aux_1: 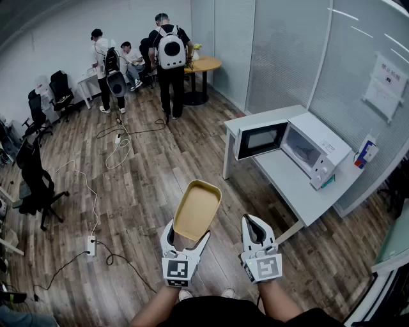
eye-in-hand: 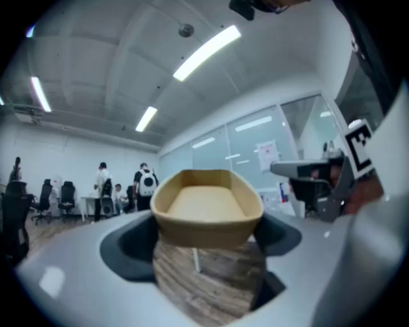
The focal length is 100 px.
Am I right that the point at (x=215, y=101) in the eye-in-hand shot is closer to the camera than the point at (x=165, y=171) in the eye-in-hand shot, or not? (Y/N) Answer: Y.
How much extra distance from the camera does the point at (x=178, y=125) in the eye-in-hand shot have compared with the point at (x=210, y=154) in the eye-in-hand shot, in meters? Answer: 1.01 m.
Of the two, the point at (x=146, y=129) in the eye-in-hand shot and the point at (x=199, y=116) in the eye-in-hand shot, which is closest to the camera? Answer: The point at (x=199, y=116) in the eye-in-hand shot.
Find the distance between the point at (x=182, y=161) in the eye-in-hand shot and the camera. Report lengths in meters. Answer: 2.72 m.
